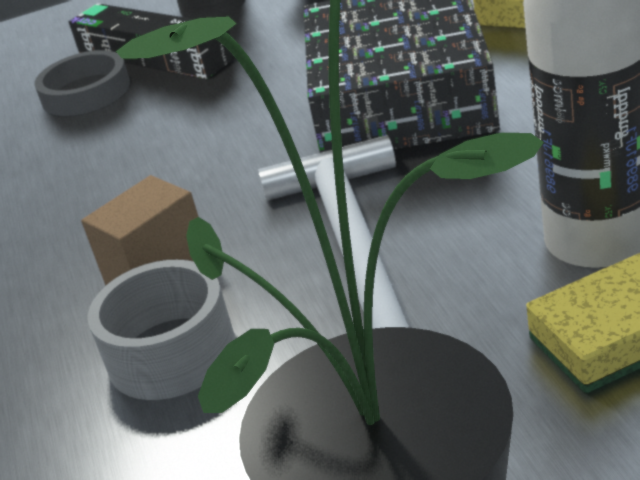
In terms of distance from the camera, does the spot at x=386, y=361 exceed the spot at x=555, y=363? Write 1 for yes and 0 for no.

0

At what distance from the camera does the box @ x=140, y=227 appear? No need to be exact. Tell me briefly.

Estimated at 81 cm.

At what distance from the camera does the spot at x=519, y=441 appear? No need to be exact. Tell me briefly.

Roughly 66 cm.

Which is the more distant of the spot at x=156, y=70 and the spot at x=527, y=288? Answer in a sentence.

It would be the spot at x=156, y=70.

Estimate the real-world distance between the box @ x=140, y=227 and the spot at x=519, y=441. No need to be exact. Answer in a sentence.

It's about 31 cm.

